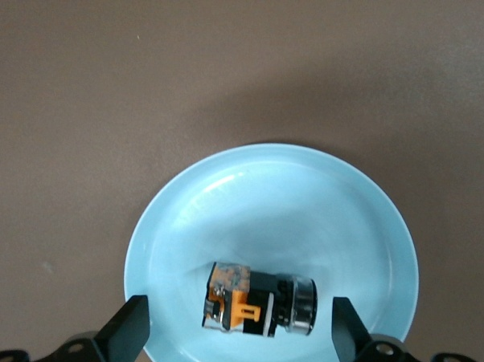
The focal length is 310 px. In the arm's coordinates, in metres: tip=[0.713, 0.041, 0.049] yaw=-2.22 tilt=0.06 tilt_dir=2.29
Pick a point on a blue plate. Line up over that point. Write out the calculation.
Blue plate: pixel (265, 165)
Where the gripper would land: (241, 302)
Offset right in the image ≈ 0.015 m
Offset up in the image ≈ 0.076 m
Image right, in the arm's axes = (cos(yaw), sin(yaw)) = (cos(-2.22), sin(-2.22)) = (-0.605, -0.797)
Image up, in the arm's axes = (-sin(yaw), cos(yaw)) = (0.797, -0.605)
Move = offset right × image right + offset up × image up = 0.015 × (-0.605, -0.797) + 0.076 × (0.797, -0.605) = (0.051, -0.058) m
New position = tip + move = (0.713, 0.041) + (0.051, -0.058) = (0.764, -0.017) m
Length of the move = √(0.051² + (-0.058)²) = 0.077 m
Lined up before moving (within 0.02 m)? 0.077 ≥ 0.02, so no
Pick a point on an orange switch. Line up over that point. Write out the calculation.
Orange switch: pixel (259, 304)
Where the gripper would land: (241, 302)
Offset right in the image ≈ 0.010 m
Offset up in the image ≈ -0.002 m
Image right, in the arm's axes = (cos(yaw), sin(yaw)) = (cos(-2.22), sin(-2.22)) = (-0.605, -0.797)
Image up, in the arm's axes = (-sin(yaw), cos(yaw)) = (0.797, -0.605)
Move = offset right × image right + offset up × image up = 0.010 × (-0.605, -0.797) + (-0.002) × (0.797, -0.605) = (-0.008, -0.007) m
New position = tip + move = (0.713, 0.041) + (-0.008, -0.007) = (0.705, 0.034) m
Length of the move = √((-0.008)² + (-0.007)²) = 0.011 m
Lined up before moving (within 0.02 m)? 0.011 < 0.02, so yes
